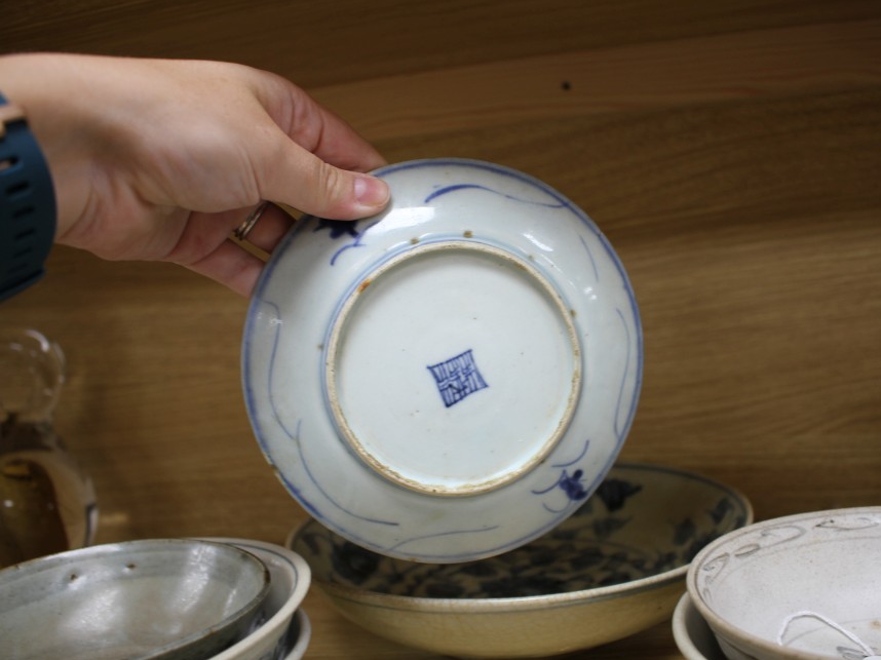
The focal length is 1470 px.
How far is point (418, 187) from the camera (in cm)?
68.8
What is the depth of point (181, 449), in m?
0.939
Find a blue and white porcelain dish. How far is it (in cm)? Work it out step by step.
Location: (446, 362)
Opposite edges: (289, 489), (603, 236)
Apparent size = √((603 - 289)² + (489 - 236)²) = 403 px
Real size ≈ 18.8 cm
Distance from the camera = focal length × real size / apparent size = 1470 × 18.8 / 403 = 68.6 cm
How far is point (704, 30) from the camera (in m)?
0.796
